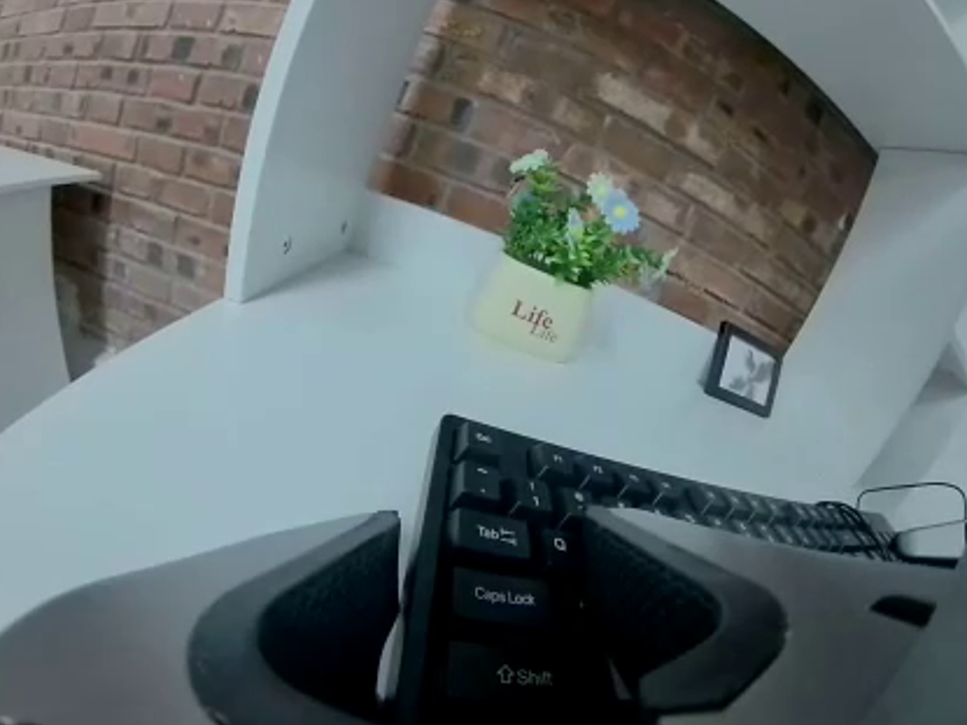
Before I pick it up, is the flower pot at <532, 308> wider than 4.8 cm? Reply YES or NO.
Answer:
YES
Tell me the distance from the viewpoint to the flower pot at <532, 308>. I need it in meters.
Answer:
Around 0.31 m.
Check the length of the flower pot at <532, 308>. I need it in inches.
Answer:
I'd put the flower pot at <532, 308> at 4 in.
